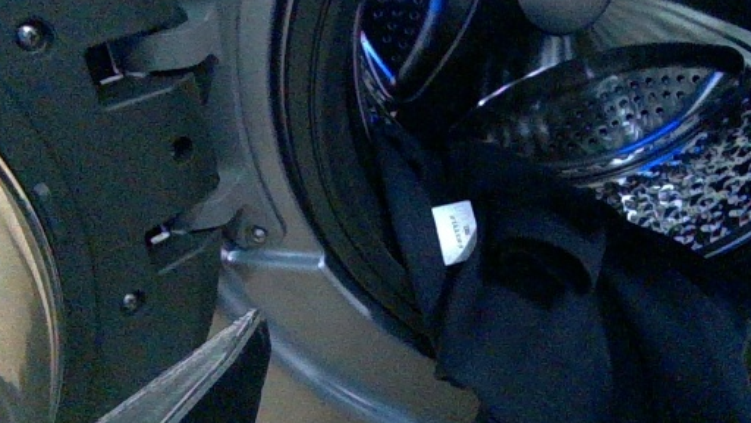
width of the white label?
[1] 2.6 centimetres [2] 1.3 centimetres
1
The white label: how long?
[1] 2.4 centimetres [2] 1.5 centimetres [3] 3.7 centimetres [4] 5.9 centimetres
3
Estimate depth: the white label.
[1] 35.6 centimetres [2] 11.4 centimetres [3] 6.5 centimetres [4] 20.2 centimetres
1
